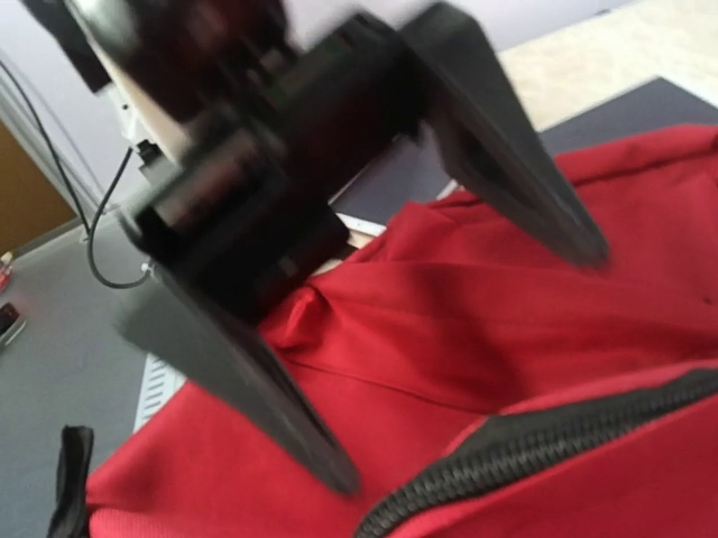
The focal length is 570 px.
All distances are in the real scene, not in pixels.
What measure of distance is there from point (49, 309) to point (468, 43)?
26.93 inches

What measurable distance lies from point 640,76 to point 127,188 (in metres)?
0.69

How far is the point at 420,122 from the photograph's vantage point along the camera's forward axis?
193mm

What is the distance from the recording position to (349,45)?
0.16 meters

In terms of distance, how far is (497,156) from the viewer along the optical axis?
0.16m

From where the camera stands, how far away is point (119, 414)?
19.02 inches

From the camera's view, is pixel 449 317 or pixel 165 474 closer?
pixel 165 474

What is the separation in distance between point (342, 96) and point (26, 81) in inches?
27.89

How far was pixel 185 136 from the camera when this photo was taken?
17.5cm

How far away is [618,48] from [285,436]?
24.88 inches

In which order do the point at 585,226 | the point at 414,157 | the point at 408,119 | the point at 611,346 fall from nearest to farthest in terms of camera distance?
1. the point at 585,226
2. the point at 408,119
3. the point at 611,346
4. the point at 414,157

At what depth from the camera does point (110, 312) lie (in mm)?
615

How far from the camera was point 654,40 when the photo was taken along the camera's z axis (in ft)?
1.91

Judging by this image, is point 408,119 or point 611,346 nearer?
point 408,119

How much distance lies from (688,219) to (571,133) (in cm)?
19.4

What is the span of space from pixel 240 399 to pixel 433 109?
10.6cm

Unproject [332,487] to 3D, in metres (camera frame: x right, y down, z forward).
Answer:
(-0.005, 0.054, 0.137)

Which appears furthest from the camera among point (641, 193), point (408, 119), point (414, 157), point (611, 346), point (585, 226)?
point (414, 157)

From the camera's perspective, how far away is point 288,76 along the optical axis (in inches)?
6.35

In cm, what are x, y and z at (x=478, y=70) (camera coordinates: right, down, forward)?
(3.4, -5.5, 15.0)

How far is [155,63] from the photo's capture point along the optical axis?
0.10 m

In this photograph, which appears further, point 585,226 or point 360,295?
point 360,295

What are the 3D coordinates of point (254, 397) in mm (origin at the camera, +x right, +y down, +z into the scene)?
(-25, 32, 141)
